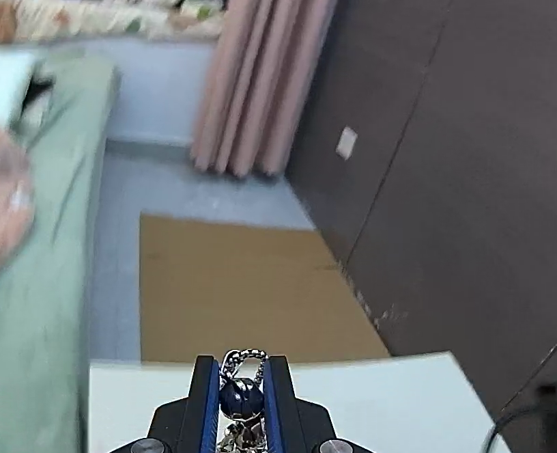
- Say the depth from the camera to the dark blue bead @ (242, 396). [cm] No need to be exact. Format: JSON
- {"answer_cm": 10}
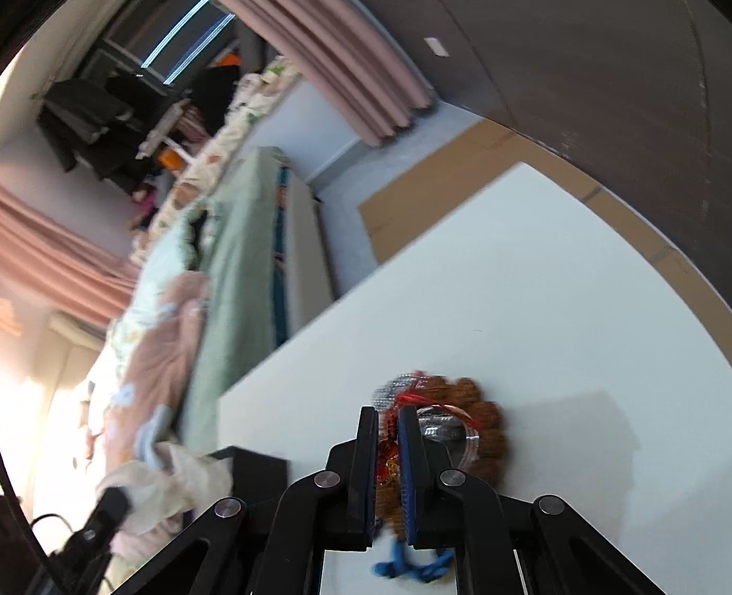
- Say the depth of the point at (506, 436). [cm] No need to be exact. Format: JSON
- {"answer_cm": 15}
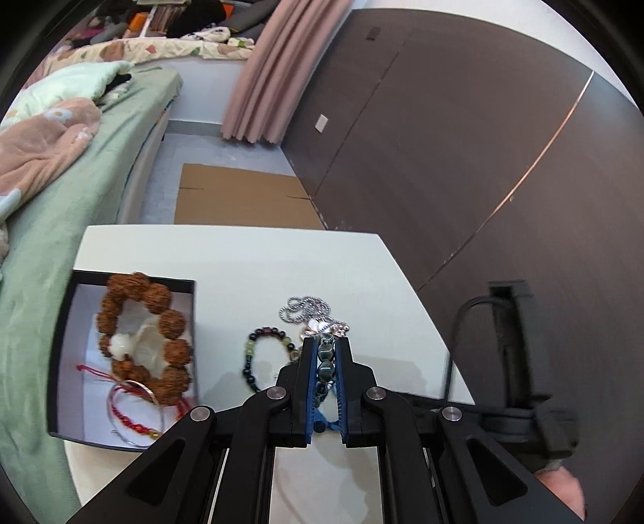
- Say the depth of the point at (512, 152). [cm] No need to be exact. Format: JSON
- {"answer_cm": 45}
